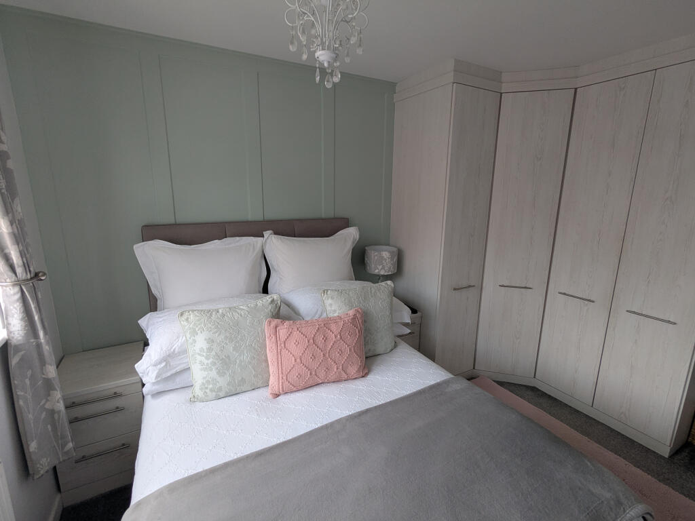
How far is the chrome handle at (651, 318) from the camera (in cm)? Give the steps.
Edges: (625, 310), (677, 324)
Physical size: about 32.0 cm
Apparent size = sqrt((677 - 625)^2 + (324 - 310)^2) = 54 px
Focal length: about 320 px
Distance from the camera = focal length * physical size / apparent size = 320 * 32.0 / 54 = 189.6 cm
